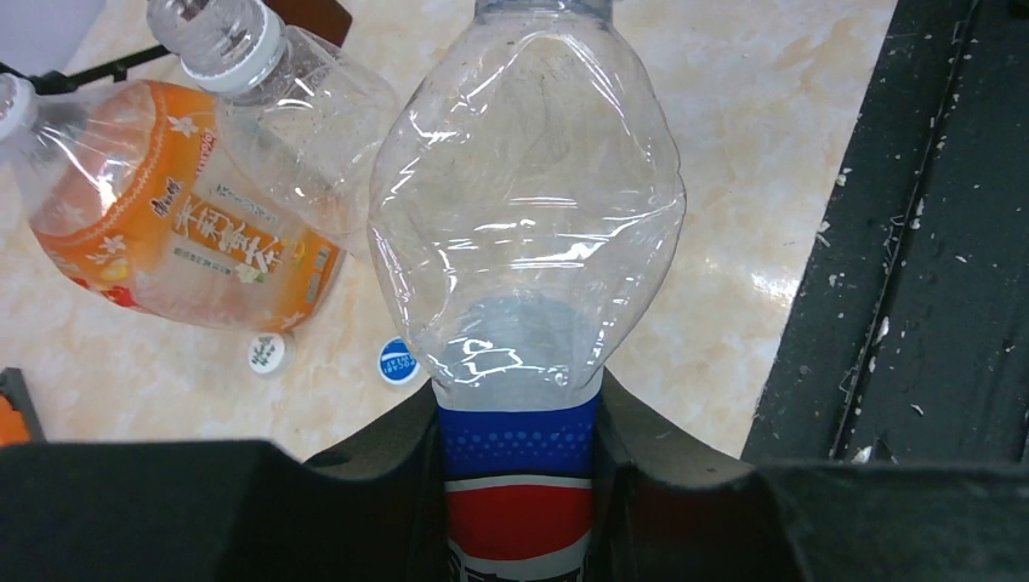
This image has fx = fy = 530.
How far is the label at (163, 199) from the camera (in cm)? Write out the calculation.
True span ~ 14.8 cm
Edges: (69, 153), (328, 282)
Span in pixels = sqrt((328 - 69)**2 + (282 - 153)**2) = 289 px
Distance from the camera = focal length * true span / span in pixels = 530 * 14.8 / 289 = 27.1 cm
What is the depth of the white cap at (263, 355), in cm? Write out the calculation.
True span ~ 3.2 cm
Edges: (246, 355), (293, 355)
Span in pixels = 293 - 246 = 47 px
Distance from the camera = focal length * true span / span in pixels = 530 * 3.2 / 47 = 36.1 cm
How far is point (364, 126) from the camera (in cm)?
17.8
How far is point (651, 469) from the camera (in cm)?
6.8
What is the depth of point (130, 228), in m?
0.23
